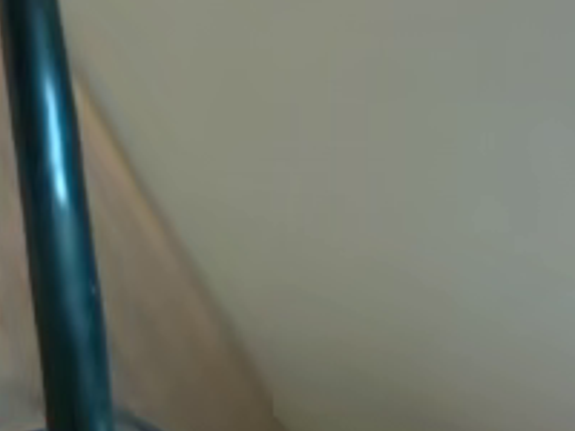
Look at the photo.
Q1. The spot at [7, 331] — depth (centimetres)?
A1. 57.3cm.

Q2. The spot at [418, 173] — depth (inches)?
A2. 23.3in.

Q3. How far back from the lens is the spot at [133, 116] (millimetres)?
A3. 644mm.

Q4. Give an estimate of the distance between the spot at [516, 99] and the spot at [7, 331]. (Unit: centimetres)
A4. 32.8cm.

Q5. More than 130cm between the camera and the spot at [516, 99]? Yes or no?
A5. No.

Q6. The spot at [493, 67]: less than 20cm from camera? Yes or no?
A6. No.

